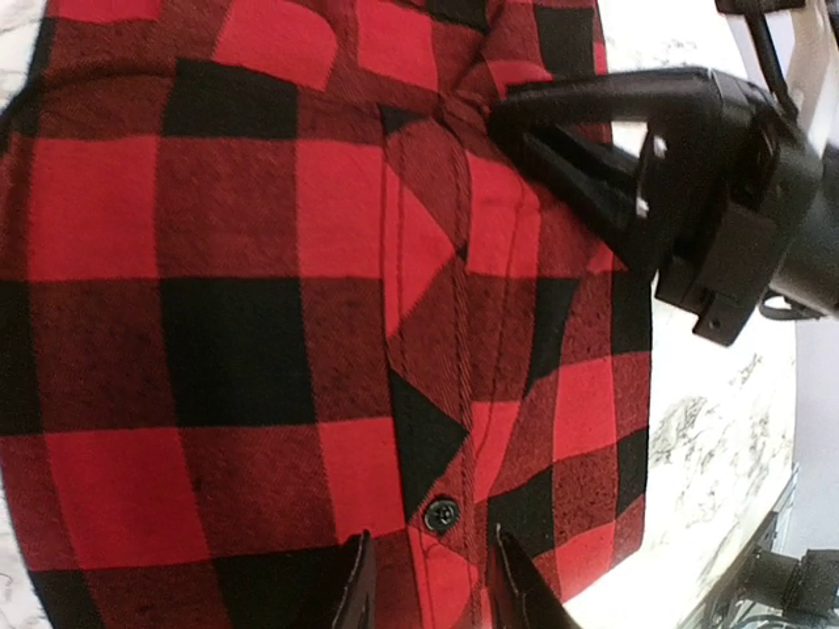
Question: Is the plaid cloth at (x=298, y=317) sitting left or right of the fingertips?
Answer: left

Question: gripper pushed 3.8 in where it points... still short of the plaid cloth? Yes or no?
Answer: No

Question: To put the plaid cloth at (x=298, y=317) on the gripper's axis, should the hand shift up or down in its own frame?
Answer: Up

